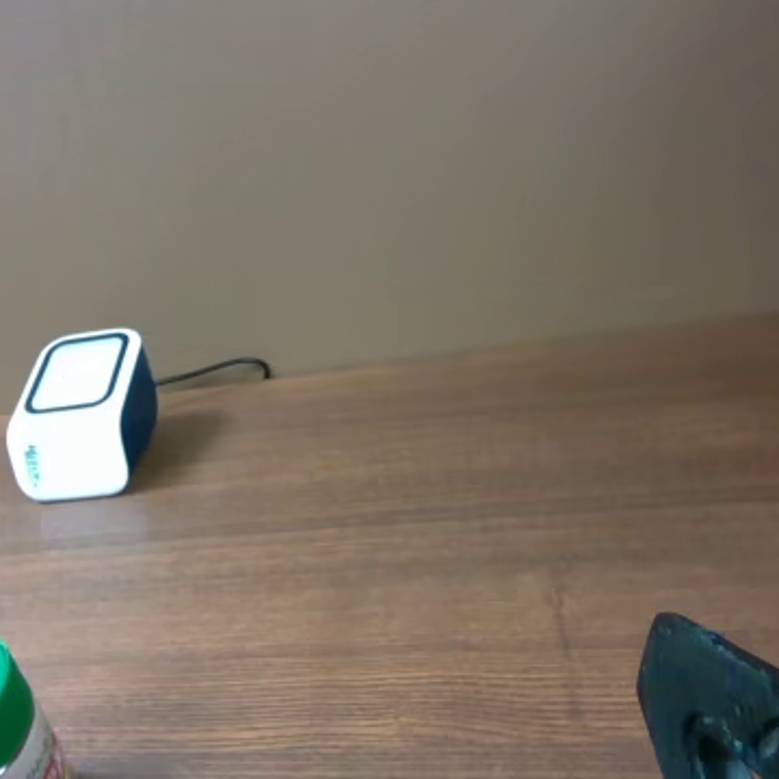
Tell me whether the jar at (3, 745) is above or below the gripper axis in the wrist view, and how far.
[1] up: 132 mm
[2] down: 132 mm
-> 2
how far away is the jar at (3, 745) from the camera in this shot
[1] 363 mm
[2] 230 mm
-> 2
gripper to the jar at (3, 745): go left or go right?
[1] left
[2] right
-> 1
